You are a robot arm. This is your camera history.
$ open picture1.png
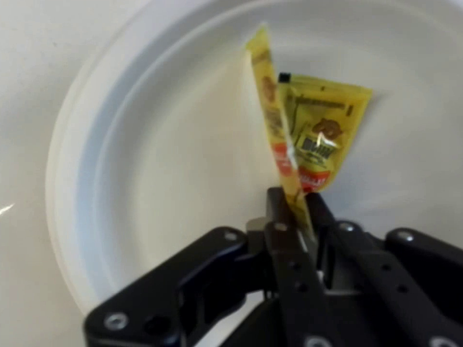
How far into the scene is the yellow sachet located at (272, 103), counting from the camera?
14 cm
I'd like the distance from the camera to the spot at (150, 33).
14 cm
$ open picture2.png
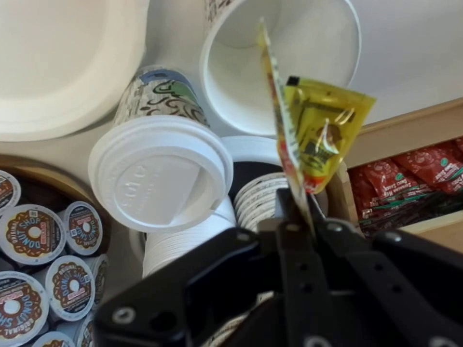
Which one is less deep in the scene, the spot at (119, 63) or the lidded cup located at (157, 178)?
the lidded cup located at (157, 178)
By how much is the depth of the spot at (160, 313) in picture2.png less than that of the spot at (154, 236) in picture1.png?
9 cm
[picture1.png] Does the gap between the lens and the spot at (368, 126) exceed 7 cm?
yes
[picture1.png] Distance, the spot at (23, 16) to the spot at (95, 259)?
11 cm
